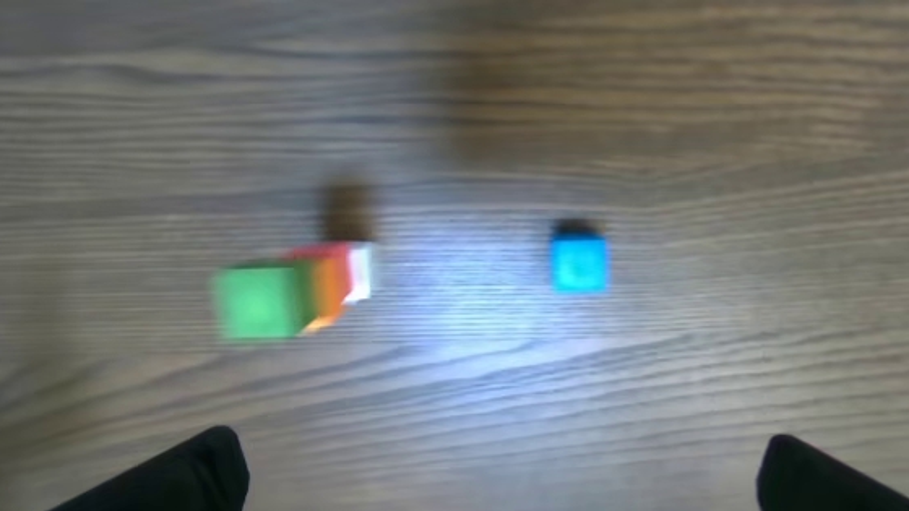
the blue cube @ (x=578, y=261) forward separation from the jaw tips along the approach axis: 6.5 in
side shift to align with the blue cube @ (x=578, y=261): right by 1.1 in
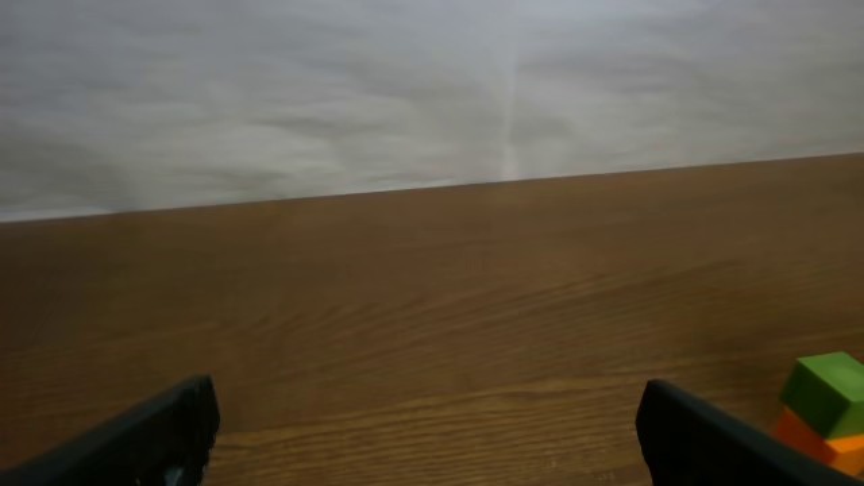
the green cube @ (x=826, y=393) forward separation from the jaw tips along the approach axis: 3.5 in
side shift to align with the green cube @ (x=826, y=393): right by 7.5 in
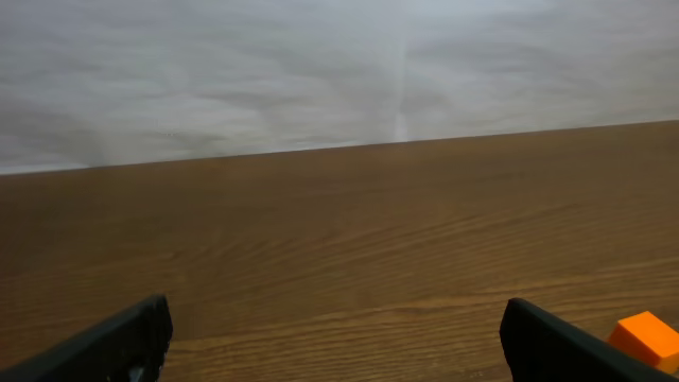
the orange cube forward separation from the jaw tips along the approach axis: 3.4 in
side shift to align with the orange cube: right by 7.7 in
